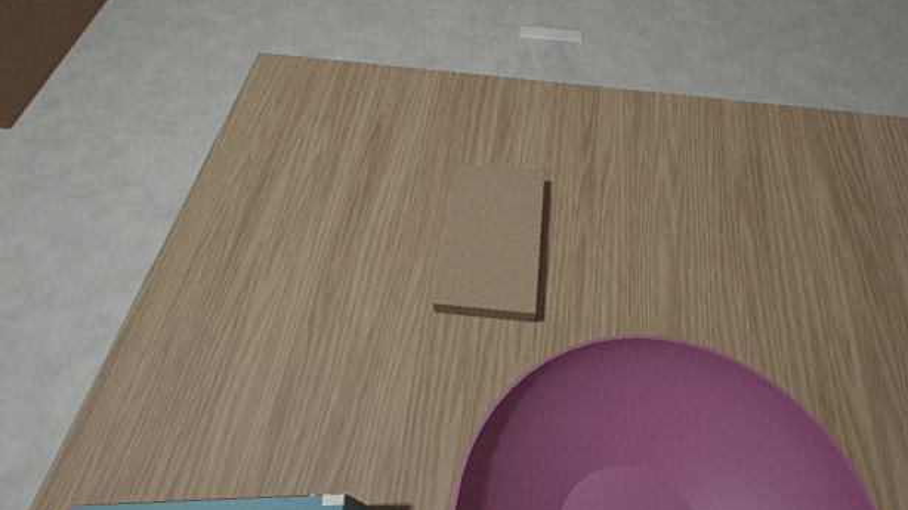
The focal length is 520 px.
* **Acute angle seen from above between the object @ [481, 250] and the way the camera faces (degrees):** 11
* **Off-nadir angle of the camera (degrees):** 32
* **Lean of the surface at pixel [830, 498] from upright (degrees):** 30
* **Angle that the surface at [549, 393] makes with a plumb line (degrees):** 37
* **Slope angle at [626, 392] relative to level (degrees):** 45
